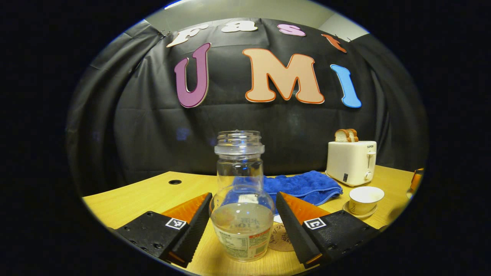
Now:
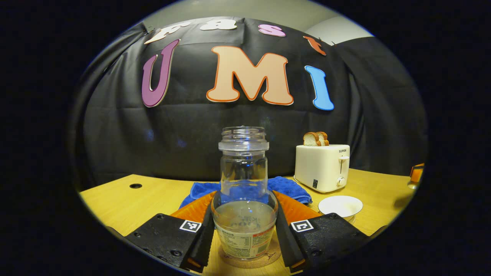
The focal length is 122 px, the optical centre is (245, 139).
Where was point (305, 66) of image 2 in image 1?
[331, 65]
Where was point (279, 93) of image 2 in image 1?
[311, 92]
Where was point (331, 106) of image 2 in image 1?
[359, 104]
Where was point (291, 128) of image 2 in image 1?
[324, 125]
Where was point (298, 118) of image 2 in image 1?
[329, 116]
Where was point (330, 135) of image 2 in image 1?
[359, 132]
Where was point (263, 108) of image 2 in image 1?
[297, 107]
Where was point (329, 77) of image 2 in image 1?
[354, 75]
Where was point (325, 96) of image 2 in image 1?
[352, 94]
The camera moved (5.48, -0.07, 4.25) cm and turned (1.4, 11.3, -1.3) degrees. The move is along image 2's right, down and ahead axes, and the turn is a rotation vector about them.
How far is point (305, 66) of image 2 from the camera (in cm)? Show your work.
Match in image 1: (331, 65)
Lens distortion: too large to triangulate
Estimated depth ≈ 45.2 cm
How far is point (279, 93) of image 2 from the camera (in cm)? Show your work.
Match in image 1: (311, 92)
Lens distortion: too large to triangulate
Estimated depth ≈ 42.4 cm
